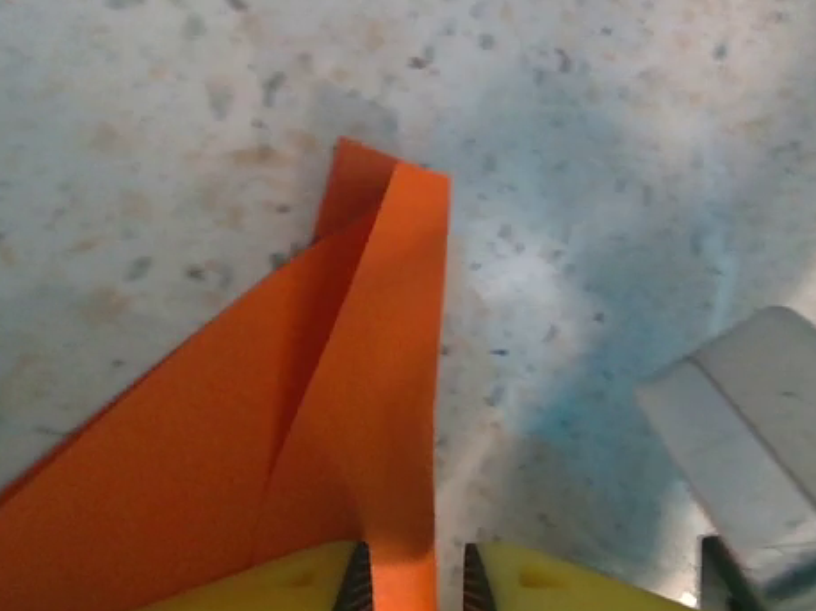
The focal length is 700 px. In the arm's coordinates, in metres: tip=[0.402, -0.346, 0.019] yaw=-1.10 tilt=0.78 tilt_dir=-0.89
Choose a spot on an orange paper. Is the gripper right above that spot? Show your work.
Orange paper: pixel (275, 437)
Going straight down, the gripper lands at: (396, 562)
Offset right in the image ~ -0.017 m
Offset up in the image ~ 0.026 m
Image right, in the arm's axes = (cos(yaw), sin(yaw)) = (cos(-1.10), sin(-1.10)) = (0.454, -0.891)
Image up, in the arm's axes = (-sin(yaw), cos(yaw)) = (0.891, 0.454)
Move = offset right * image right + offset up * image up = -0.017 * (0.454, -0.891) + 0.026 * (0.891, 0.454) = (0.015, 0.027) m
New position = tip + move = (0.402, -0.346) + (0.015, 0.027) = (0.417, -0.319) m
Length of the move = sqrt(0.015**2 + 0.027**2) = 0.031 m
Lined up (within 0.02 m)? 0.031 >= 0.02, so no
